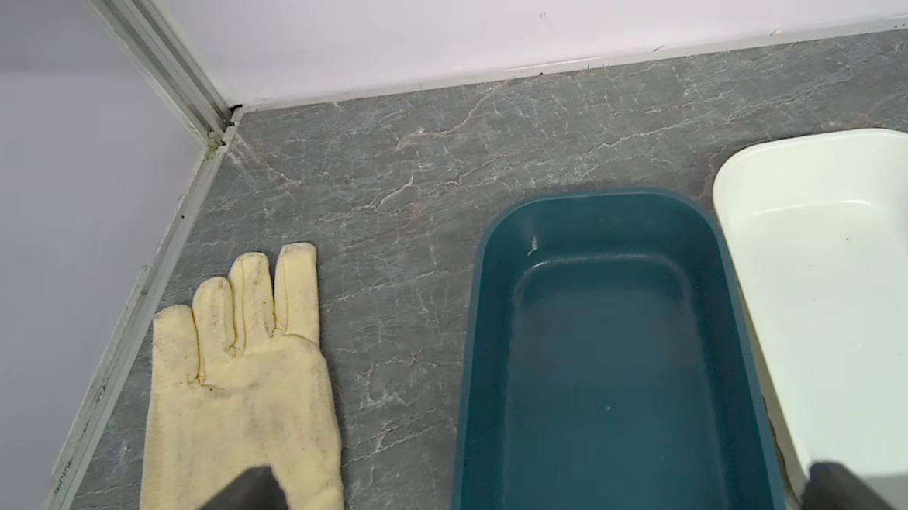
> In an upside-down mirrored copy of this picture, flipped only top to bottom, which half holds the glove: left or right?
left
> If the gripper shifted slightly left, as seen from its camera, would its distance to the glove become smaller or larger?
smaller
